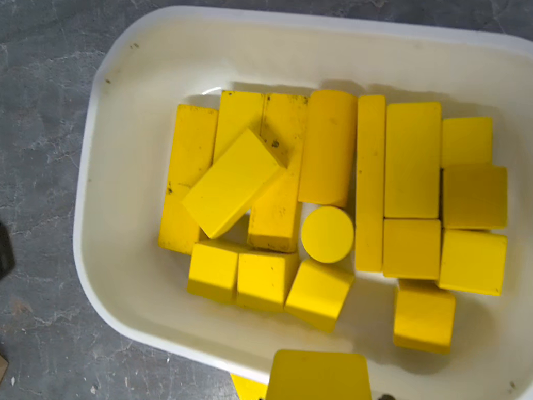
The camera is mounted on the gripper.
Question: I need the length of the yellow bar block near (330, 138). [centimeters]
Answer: 6.2

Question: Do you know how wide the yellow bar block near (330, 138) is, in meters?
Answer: 0.029

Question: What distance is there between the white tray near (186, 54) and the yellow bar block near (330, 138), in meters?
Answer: 0.098

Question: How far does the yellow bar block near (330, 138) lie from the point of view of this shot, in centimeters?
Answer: 19.8

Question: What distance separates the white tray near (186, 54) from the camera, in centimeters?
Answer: 20.5

